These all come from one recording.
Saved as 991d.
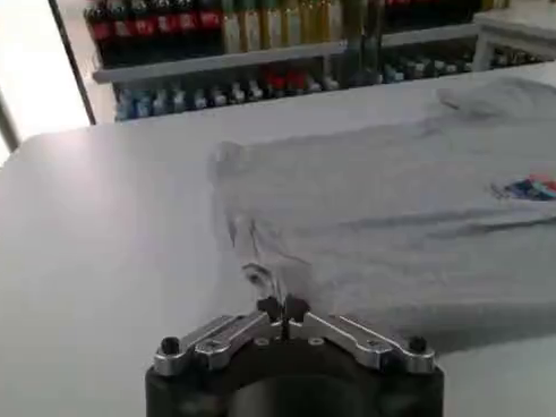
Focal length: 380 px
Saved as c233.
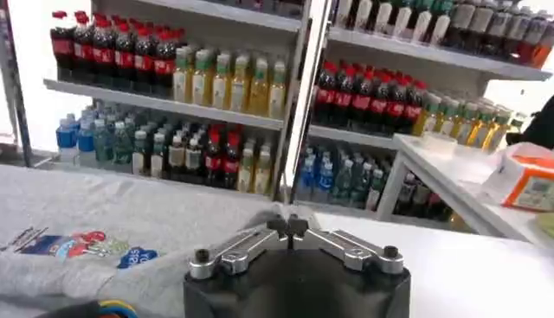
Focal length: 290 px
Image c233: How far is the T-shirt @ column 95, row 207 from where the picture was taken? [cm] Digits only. 32.1
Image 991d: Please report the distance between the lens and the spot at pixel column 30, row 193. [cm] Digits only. 42.7
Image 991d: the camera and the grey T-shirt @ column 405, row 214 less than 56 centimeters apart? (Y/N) Y
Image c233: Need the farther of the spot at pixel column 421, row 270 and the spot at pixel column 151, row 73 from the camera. spot at pixel column 151, row 73
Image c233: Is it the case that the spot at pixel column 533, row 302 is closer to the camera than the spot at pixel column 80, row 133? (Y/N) Y
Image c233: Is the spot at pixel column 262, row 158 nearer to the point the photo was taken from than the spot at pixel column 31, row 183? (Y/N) N
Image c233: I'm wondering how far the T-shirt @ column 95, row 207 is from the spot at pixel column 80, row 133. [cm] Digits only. 97.7
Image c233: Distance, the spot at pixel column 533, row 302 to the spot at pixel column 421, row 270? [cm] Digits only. 12.3
